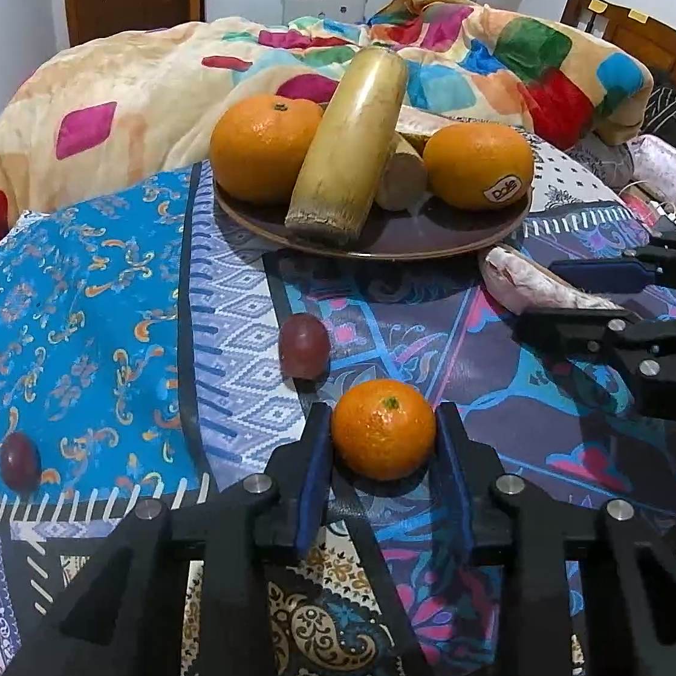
**Question:** The small mandarin: how wide, in cm? Answer in JSON.
**Answer:** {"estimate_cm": 3.1}

**Question:** Tell me how far it is between the small mandarin at column 383, row 428 and the plate at column 420, row 235. (Unit: cm) Answer in JSON.
**Answer:** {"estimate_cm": 11.3}

**Question:** For the bright patchwork blanket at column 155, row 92 and the plate, which is farther from the camera? Answer in JSON.
**Answer:** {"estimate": "bright patchwork blanket"}

